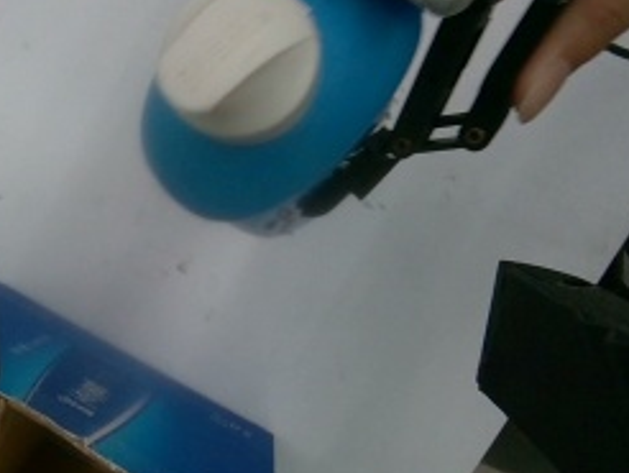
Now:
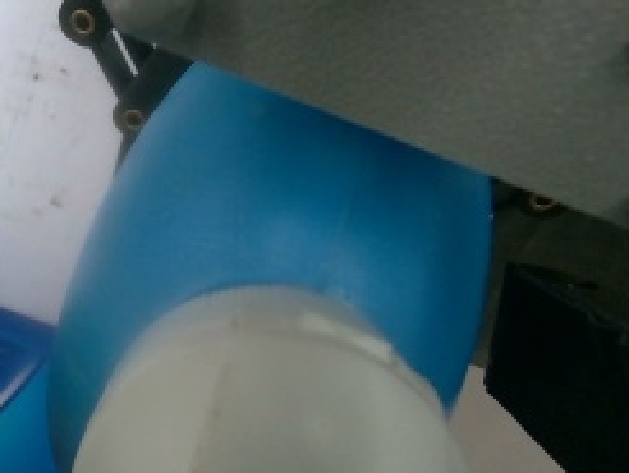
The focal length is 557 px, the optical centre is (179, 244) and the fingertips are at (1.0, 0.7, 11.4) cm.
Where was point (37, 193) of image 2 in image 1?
[166, 257]
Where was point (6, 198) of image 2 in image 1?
[141, 257]
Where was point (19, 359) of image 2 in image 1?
[139, 390]
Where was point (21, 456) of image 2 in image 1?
[149, 456]
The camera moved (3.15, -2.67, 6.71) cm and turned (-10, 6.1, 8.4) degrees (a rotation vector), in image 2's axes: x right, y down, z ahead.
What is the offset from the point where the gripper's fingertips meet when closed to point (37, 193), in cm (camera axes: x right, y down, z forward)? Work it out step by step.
Same point in image 1: (166, 257)
Lens distortion: small
Without the rotation = (166, 257) rotated by (10, -6.1, -8.4) degrees = (101, 165)
Disparity in x = 101 − 37 = 64 px
Pixels from centre = 101 − 179 = -78 px
Depth = (focal length × move right − pixels from centre × move ahead) / disparity = (557 × 3.15 − (-78) × 6.71) / 64 = (1754.55 − (-523.38)) / 64 = 2277.93 / 64 = 35.6 cm
Right of the camera = (x − centre x) × depth / focal length = (37 − 179) × 35.6 / 557 = -9.1 cm
Down from the camera = (y − centre y) × depth / focal length = (193 − 244) × 35.6 / 557 = -3.3 cm
From the fingertips = (right, down, depth) − fingertips = (-9.1, -3.3, 35.6) − (1.0, 0.7, 11.4) = (-10.1, -4.0, 24.2) cm
Between the fingers? no
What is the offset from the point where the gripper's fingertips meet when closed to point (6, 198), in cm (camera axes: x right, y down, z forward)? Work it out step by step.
Same point in image 1: (141, 257)
Lens distortion: small
Without the rotation = (141, 257) rotated by (10, -6.1, -8.4) degrees = (75, 169)
Disparity in x = 75 − 6 = 69 px
Pixels from centre = 75 − 179 = -104 px
Depth = (focal length × move right − pixels from centre × move ahead) / disparity = (557 × 3.15 − (-104) × 6.71) / 69 = (1754.55 − (-697.84)) / 69 = 2452.39 / 69 = 35.5 cm
Right of the camera = (x − centre x) × depth / focal length = (6 − 179) × 35.5 / 557 = -11.0 cm
Down from the camera = (y − centre y) × depth / focal length = (198 − 244) × 35.5 / 557 = -2.9 cm
From the fingertips = (right, down, depth) − fingertips = (-11.0, -2.9, 35.5) − (1.0, 0.7, 11.4) = (-12.0, -3.6, 24.1) cm
Between the fingers? no
